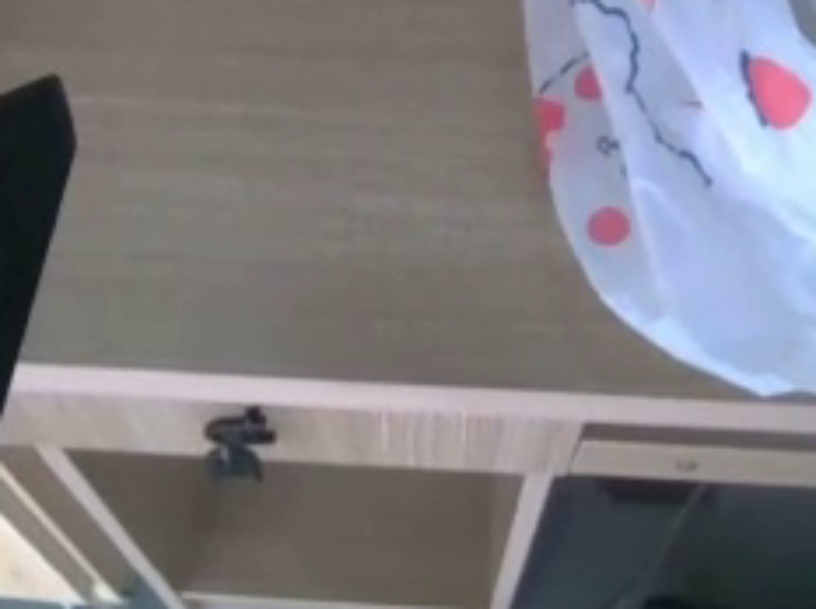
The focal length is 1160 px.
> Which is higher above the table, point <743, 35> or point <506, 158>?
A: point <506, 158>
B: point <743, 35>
B
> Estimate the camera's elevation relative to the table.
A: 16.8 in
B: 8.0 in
A
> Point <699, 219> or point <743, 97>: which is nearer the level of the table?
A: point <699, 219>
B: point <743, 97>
A
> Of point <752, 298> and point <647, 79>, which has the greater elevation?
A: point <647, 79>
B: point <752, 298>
A
